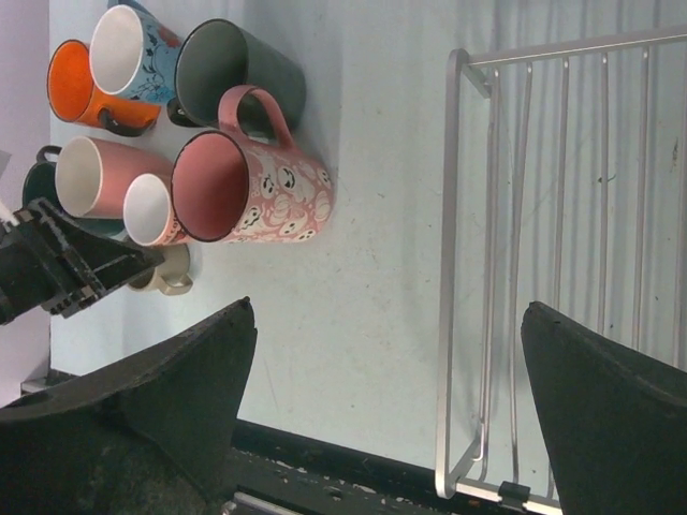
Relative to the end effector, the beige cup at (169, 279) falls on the left.
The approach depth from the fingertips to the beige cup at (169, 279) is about 9 inches.
